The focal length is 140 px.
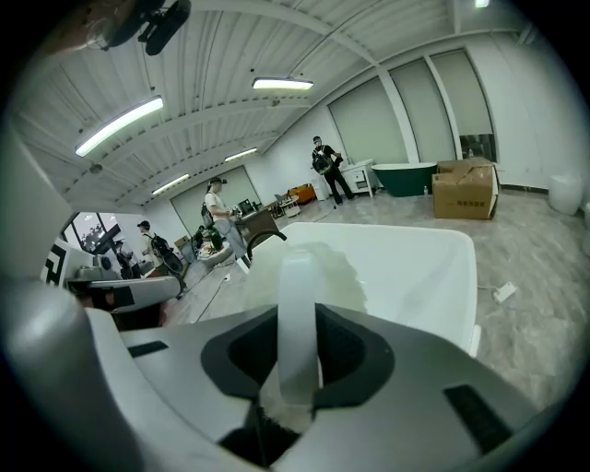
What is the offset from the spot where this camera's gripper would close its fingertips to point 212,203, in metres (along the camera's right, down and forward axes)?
(-1.306, -0.572, 1.818)

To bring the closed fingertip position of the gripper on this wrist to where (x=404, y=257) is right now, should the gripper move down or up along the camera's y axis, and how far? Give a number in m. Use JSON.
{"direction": "down", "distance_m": 0.071}

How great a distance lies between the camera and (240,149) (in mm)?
4299

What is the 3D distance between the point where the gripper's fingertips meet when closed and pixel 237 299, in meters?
1.90

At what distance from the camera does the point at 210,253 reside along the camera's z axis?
302.6 centimetres

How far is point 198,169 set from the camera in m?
4.21

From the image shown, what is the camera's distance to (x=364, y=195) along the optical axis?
3.19m

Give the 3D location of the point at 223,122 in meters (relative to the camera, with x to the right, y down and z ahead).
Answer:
(-1.693, -2.627, 2.427)

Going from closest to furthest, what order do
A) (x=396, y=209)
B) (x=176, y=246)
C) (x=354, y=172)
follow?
(x=396, y=209)
(x=354, y=172)
(x=176, y=246)

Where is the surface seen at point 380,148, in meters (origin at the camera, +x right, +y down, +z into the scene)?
(1.953, -2.083, 2.689)

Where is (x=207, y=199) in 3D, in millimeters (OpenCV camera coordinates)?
(-1410, -587, 1932)

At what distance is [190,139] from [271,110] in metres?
2.13

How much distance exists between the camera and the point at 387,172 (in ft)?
7.32

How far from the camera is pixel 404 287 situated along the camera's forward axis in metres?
0.73

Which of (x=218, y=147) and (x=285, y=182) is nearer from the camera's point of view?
(x=218, y=147)

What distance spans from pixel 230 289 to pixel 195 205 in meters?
4.79

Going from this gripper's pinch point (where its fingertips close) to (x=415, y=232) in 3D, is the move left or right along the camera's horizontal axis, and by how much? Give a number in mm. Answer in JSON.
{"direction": "right", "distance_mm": 642}

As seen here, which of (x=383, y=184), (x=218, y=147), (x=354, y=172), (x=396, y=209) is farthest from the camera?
(x=218, y=147)

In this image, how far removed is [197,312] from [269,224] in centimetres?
180.4

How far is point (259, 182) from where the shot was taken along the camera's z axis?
5.85 m

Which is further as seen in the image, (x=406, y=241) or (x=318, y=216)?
(x=318, y=216)

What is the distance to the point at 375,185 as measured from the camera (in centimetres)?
297.5

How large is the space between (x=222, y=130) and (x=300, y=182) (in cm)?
333.3

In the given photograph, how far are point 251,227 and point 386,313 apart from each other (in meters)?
2.07

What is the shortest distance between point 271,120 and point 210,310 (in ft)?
15.94

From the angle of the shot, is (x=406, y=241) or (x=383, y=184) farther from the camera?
(x=383, y=184)

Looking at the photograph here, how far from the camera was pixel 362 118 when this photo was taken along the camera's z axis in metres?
2.53
